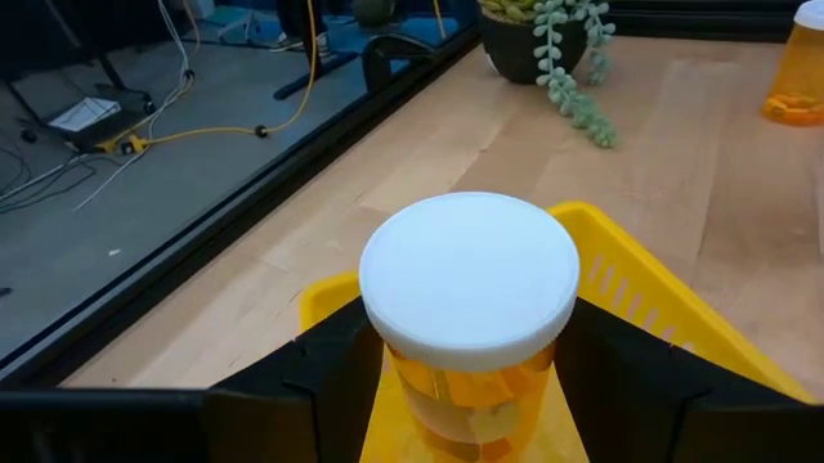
1. I'd like to know the width of the white cap @ (470, 268). Use millimeters. Answer in a sentence.
My estimate is 42 millimetres.
2. Determine the distance from the pill bottle @ (793, 104) to the yellow basket @ (631, 284). Use millimeters. Tell me briefly.
About 239 millimetres apart.
